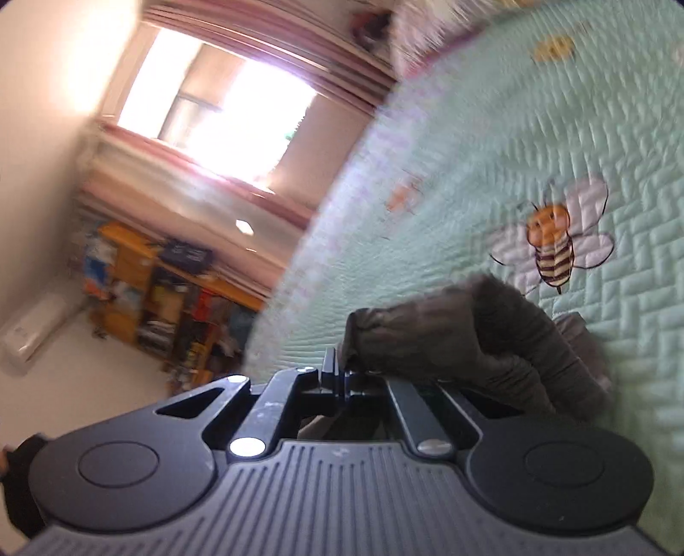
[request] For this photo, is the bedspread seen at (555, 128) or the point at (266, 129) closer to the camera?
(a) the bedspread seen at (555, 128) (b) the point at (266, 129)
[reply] a
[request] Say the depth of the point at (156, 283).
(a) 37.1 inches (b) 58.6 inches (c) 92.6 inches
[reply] c
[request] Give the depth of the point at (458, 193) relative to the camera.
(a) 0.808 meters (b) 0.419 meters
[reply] b
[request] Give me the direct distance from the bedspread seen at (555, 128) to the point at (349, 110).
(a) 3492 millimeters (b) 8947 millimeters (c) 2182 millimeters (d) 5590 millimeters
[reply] c
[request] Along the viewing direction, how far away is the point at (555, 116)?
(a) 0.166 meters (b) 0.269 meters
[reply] b
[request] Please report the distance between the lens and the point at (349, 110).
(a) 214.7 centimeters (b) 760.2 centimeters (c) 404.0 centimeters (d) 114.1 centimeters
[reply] a
